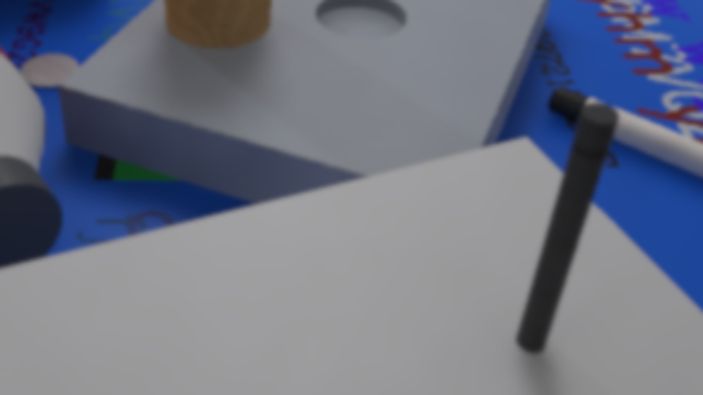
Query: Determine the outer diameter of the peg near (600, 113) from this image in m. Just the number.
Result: 0.005
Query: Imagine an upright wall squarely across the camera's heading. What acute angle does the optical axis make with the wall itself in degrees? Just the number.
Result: 49
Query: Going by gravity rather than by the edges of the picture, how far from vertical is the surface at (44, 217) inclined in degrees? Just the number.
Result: 0
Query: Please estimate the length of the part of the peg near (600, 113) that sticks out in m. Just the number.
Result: 0.046
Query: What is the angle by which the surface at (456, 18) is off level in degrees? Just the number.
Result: 0
